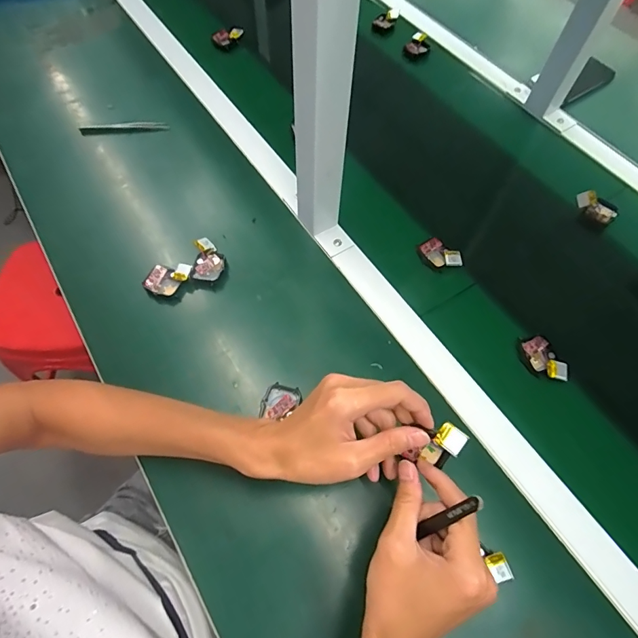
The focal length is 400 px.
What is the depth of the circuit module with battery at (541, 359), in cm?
45.6
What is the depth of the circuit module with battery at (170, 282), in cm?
48.8
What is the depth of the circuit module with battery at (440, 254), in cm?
51.8
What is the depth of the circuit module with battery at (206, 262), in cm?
50.6
